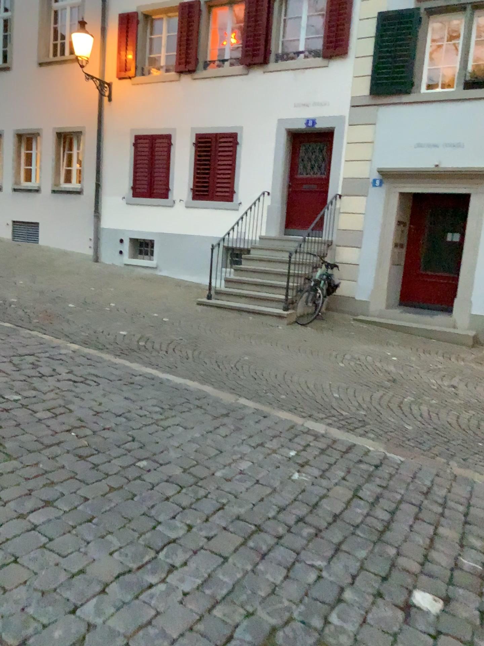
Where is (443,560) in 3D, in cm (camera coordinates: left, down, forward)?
(-98, 118, 259)

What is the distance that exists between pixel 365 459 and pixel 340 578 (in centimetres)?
160

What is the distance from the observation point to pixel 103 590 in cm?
197

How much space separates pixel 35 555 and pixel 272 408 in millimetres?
2728

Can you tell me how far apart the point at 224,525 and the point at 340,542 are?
0.57m

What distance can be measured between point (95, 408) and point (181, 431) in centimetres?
67

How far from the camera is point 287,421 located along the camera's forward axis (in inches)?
172

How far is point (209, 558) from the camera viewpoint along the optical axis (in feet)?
7.49

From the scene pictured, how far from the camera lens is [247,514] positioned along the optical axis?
8.91 ft

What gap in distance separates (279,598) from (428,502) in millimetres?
1549

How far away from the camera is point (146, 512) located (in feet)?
8.47

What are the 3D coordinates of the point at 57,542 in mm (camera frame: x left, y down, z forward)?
(764, 944, 2230)

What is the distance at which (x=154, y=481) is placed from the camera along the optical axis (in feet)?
9.54

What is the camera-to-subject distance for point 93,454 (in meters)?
3.12

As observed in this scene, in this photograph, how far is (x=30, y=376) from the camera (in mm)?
4371

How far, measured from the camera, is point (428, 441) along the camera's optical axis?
4.45 meters

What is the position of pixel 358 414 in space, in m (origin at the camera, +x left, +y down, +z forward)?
(-1.06, 0.89, 4.84)
